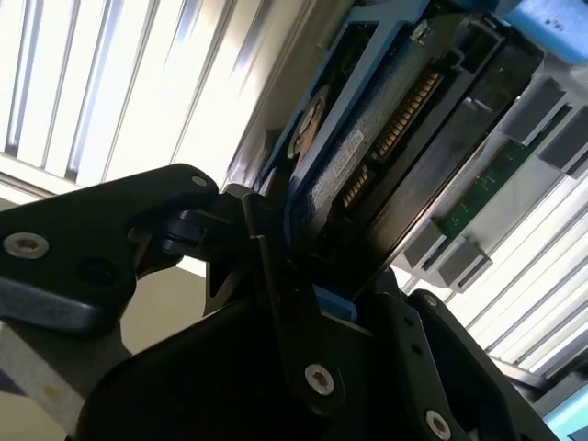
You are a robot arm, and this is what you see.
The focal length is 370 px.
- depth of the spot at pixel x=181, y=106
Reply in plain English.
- Measured from the camera, the spot at pixel x=181, y=106 is 236 mm away.
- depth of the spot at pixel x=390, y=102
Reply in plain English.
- Measured from the camera, the spot at pixel x=390, y=102 is 106 mm away.
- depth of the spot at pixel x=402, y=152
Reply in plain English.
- Measured from the camera, the spot at pixel x=402, y=152 is 100 mm away.
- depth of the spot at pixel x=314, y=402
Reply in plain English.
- Measured from the camera, the spot at pixel x=314, y=402 is 62 mm away.
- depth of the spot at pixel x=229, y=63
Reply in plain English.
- Measured from the camera, the spot at pixel x=229, y=63 is 223 mm away.
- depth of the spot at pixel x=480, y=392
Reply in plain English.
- Measured from the camera, the spot at pixel x=480, y=392 is 91 mm away.
